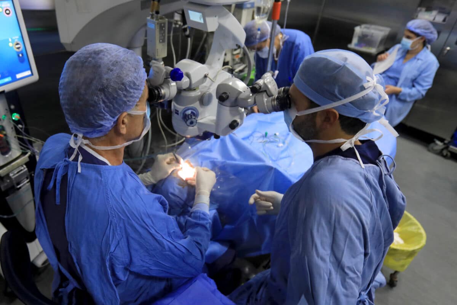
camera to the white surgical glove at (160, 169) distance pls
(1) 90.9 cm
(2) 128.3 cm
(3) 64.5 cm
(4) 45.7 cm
(2) 128.3 cm
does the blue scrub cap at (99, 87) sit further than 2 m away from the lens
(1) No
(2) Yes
(1) No
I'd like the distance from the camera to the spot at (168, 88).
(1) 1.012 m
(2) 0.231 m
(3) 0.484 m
(1) 1.012 m
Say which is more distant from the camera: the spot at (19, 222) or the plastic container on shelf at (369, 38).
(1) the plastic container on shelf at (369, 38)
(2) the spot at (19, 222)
(1) the plastic container on shelf at (369, 38)
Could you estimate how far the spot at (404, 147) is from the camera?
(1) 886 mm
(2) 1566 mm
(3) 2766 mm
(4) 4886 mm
(3) 2766 mm
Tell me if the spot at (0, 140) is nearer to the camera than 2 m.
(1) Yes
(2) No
(1) Yes
